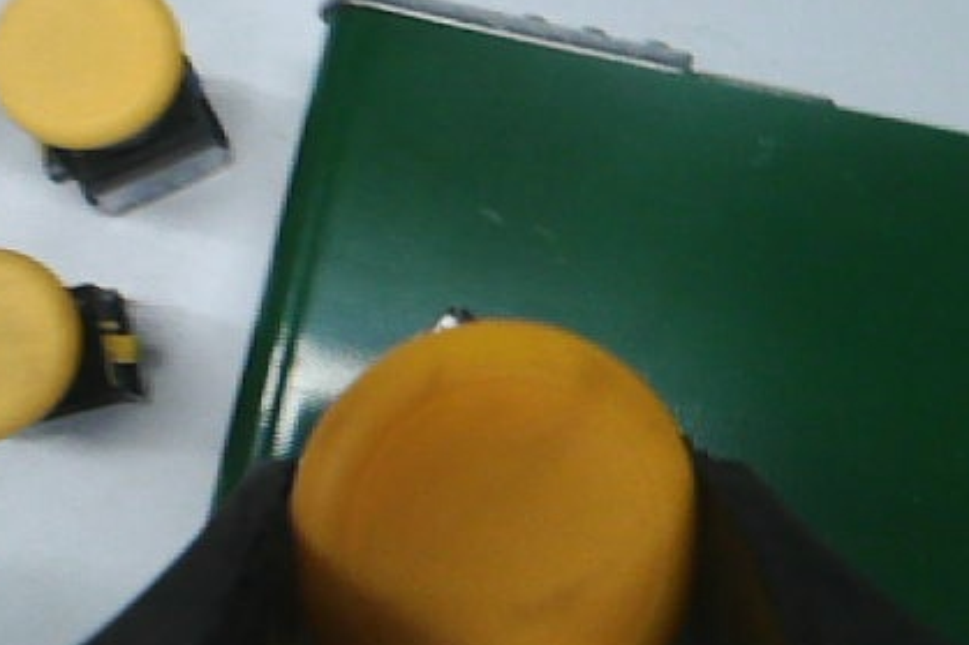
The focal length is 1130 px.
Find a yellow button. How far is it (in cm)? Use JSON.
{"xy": [84, 45], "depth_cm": 23.0}
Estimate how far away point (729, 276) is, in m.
0.242
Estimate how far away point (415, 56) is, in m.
0.242
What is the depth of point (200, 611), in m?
0.087
